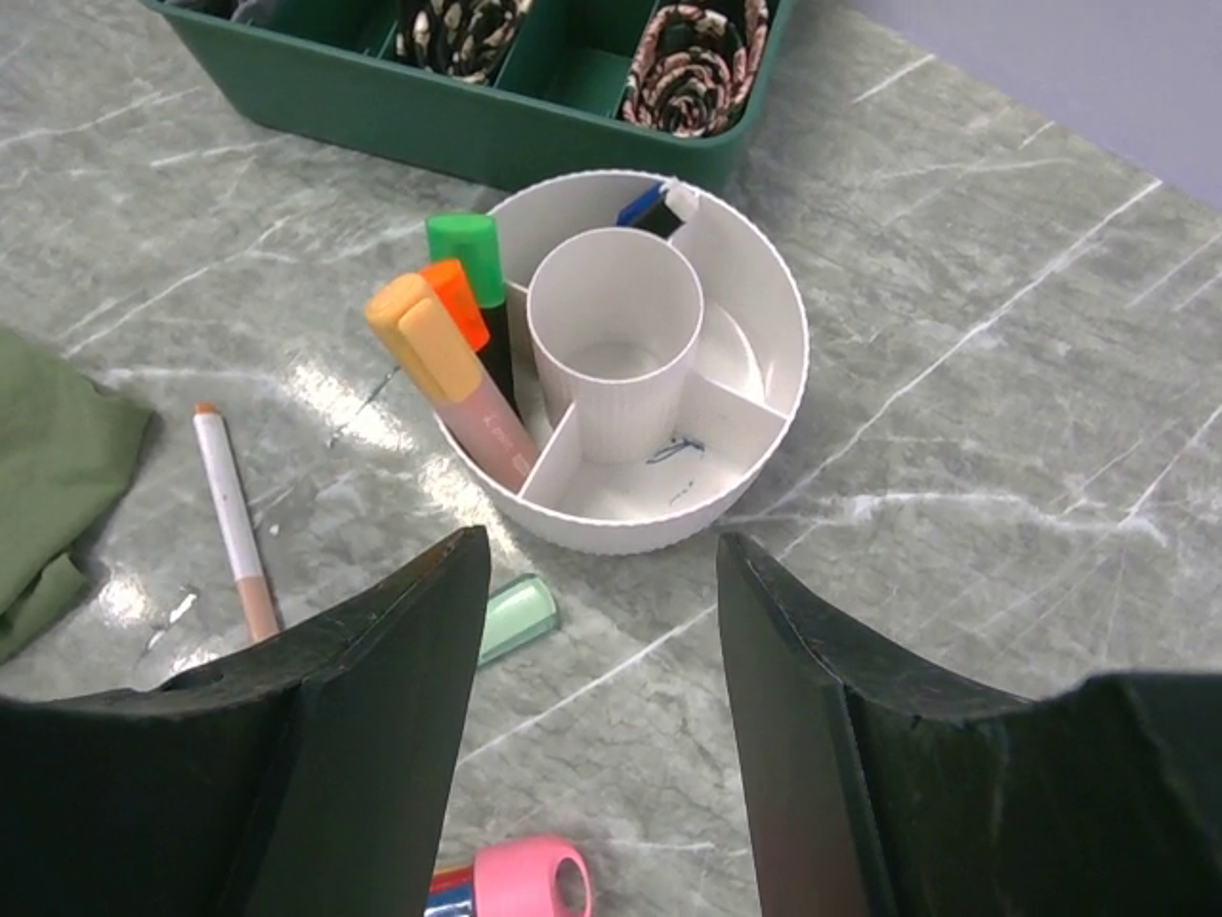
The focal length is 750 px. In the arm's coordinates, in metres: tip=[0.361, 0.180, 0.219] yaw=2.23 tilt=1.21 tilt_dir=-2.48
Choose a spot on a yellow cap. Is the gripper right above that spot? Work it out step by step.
Yellow cap: pixel (409, 319)
Spot straight below the gripper: (614, 643)
Error right in the picture ≈ -0.065 m
Error up in the picture ≈ 0.088 m
Picture right, in the arm's axes = (cos(yaw), sin(yaw)) = (cos(2.23), sin(2.23)) = (-0.612, 0.790)
Picture up, in the arm's axes = (-sin(yaw), cos(yaw)) = (-0.790, -0.612)
Move = error right · picture right + error up · picture up = -0.065 · (-0.612, 0.790) + 0.088 · (-0.790, -0.612) = (-0.030, -0.105) m
Target = tip + move = (0.361, 0.180) + (-0.030, -0.105) = (0.331, 0.075) m
Distance to move = √((-0.030)² + (-0.105)²) = 0.109 m
Lined up (within 0.02 m)? 0.109 ≥ 0.02, so no
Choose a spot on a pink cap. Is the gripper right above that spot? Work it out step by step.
Pink cap: pixel (516, 870)
Spot straight below the gripper: (614, 643)
Error right in the picture ≈ -0.036 m
Error up in the picture ≈ -0.087 m
Picture right, in the arm's axes = (cos(yaw), sin(yaw)) = (cos(2.23), sin(2.23)) = (-0.612, 0.790)
Picture up, in the arm's axes = (-sin(yaw), cos(yaw)) = (-0.790, -0.612)
Move = error right · picture right + error up · picture up = -0.036 · (-0.612, 0.790) + (-0.087) · (-0.790, -0.612) = (0.091, 0.025) m
Target = tip + move = (0.361, 0.180) + (0.091, 0.025) = (0.452, 0.205) m
Distance to move = √(0.091² + 0.025²) = 0.094 m
Lined up (within 0.02 m)? 0.094 ≥ 0.02, so no
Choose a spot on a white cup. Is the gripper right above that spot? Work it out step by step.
White cup: pixel (613, 297)
Spot straight below the gripper: (614, 643)
Error right in the picture ≈ -0.001 m
Error up in the picture ≈ 0.125 m
Picture right, in the arm's axes = (cos(yaw), sin(yaw)) = (cos(2.23), sin(2.23)) = (-0.612, 0.790)
Picture up, in the arm's axes = (-sin(yaw), cos(yaw)) = (-0.790, -0.612)
Move = error right · picture right + error up · picture up = -0.001 · (-0.612, 0.790) + 0.125 · (-0.790, -0.612) = (-0.098, -0.077) m
Target = tip + move = (0.361, 0.180) + (-0.098, -0.077) = (0.263, 0.103) m
Distance to move = √((-0.098)² + (-0.077)²) = 0.125 m
Lined up (within 0.02 m)? 0.125 ≥ 0.02, so no
